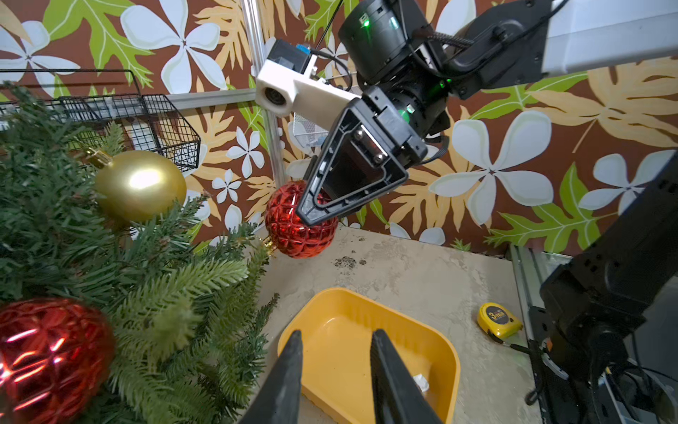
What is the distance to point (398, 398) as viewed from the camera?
6.2cm

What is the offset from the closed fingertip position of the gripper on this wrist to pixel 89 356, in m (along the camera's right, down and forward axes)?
(-0.108, 0.009, 0.008)

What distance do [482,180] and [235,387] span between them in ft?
2.050

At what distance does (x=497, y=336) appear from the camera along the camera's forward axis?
1.299ft

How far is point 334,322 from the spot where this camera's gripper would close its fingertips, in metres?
0.387

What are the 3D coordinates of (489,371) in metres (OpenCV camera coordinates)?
(0.235, 0.234, 0.366)

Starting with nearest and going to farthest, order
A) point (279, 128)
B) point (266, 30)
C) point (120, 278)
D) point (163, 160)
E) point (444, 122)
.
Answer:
1. point (120, 278)
2. point (163, 160)
3. point (444, 122)
4. point (266, 30)
5. point (279, 128)

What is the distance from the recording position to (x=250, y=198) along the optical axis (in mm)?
789

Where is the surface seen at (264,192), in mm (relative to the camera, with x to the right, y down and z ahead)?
(-261, -59, 844)

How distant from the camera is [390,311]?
1.296ft

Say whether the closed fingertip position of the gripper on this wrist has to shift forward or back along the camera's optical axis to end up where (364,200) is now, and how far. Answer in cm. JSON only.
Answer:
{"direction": "forward", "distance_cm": 6.9}

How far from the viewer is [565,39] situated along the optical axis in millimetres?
183

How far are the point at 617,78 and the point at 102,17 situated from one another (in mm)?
909

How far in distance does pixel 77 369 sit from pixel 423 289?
520 mm

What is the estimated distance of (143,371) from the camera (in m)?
0.128

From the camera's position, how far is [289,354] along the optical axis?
7.8 centimetres

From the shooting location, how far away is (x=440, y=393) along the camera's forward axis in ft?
1.059

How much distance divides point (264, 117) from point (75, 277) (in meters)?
0.720

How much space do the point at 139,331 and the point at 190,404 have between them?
3.75 inches

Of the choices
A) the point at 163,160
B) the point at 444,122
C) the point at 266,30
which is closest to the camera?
the point at 163,160

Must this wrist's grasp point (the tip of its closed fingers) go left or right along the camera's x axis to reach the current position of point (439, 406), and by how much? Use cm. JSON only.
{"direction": "right", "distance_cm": 13.1}

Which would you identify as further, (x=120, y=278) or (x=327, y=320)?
(x=327, y=320)

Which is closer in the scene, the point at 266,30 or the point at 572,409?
the point at 572,409

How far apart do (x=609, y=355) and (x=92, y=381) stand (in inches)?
19.26

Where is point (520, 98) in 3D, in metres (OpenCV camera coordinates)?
(0.373, -0.212, 0.483)

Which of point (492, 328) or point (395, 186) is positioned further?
point (492, 328)

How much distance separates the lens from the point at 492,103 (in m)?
0.509
